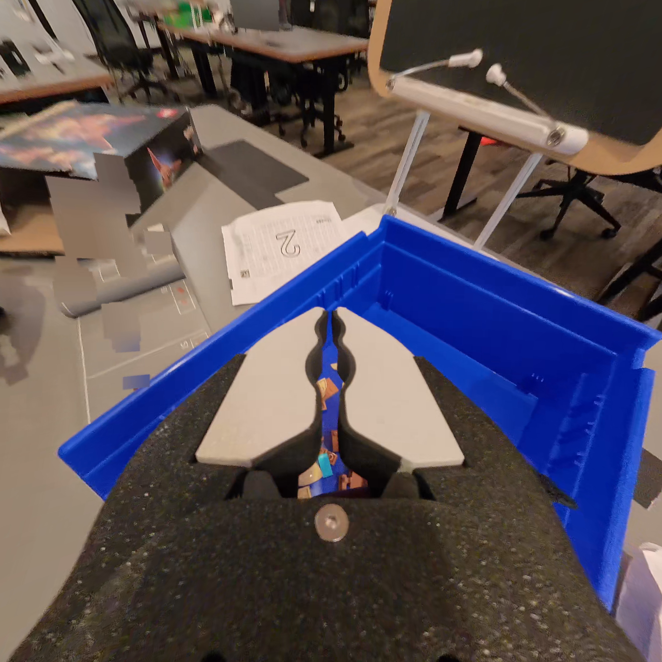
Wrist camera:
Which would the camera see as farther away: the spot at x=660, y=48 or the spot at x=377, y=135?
spot at x=377, y=135
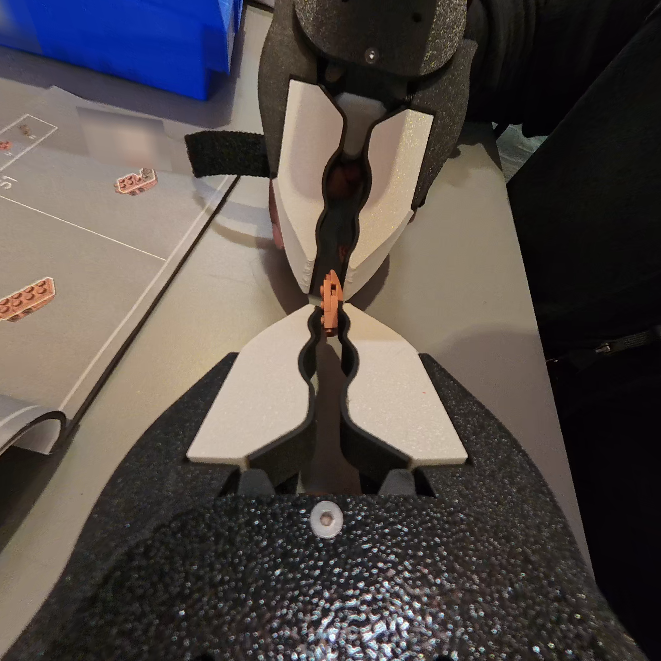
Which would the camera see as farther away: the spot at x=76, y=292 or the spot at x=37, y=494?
spot at x=76, y=292
